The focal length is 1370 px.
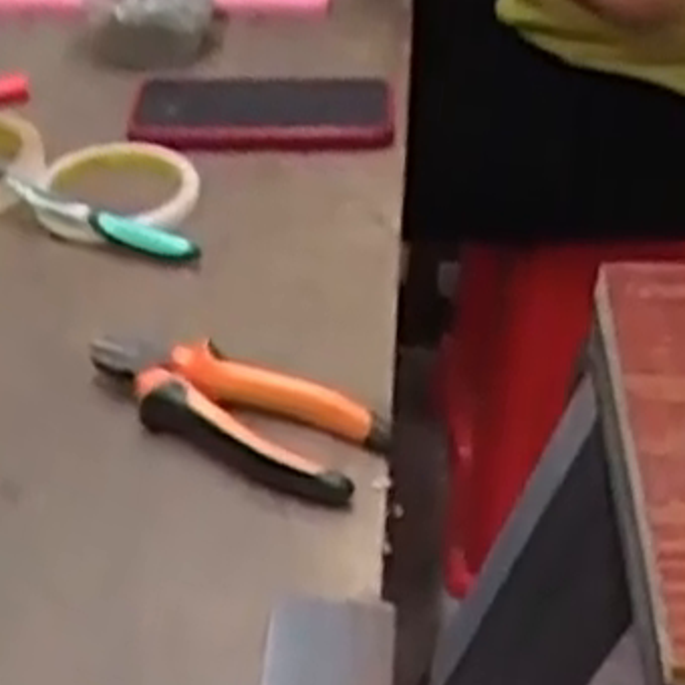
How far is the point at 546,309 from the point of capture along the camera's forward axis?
1.37 metres

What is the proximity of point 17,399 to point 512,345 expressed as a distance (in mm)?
817

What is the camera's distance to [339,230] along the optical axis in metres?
0.78

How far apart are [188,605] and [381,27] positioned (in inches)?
22.06

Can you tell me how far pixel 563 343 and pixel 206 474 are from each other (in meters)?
0.83

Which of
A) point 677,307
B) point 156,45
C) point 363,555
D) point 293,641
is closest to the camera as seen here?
point 293,641

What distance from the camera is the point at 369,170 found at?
2.726 feet

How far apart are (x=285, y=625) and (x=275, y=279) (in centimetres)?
25.9

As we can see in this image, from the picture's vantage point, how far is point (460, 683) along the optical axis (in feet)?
3.29

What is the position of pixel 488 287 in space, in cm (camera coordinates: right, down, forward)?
(14.6, -5.6, 139.0)

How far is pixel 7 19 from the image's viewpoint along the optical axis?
99.0 centimetres

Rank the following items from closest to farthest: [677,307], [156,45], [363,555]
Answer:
[363,555] → [677,307] → [156,45]

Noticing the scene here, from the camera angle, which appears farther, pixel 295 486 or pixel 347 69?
pixel 347 69

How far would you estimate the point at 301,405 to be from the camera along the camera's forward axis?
0.64 m

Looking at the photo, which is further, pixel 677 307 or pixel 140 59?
pixel 140 59

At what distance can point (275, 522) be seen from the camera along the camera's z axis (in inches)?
23.02

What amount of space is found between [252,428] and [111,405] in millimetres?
76

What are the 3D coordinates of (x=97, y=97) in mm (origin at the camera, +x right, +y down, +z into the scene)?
(-177, -177, 979)

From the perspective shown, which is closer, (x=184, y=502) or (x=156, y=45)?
(x=184, y=502)

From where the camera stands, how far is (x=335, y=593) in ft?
1.82

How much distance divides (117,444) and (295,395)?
0.09m

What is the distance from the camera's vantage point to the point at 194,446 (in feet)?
2.03

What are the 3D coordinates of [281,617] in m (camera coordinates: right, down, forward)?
(-0.023, 0.104, 0.520)
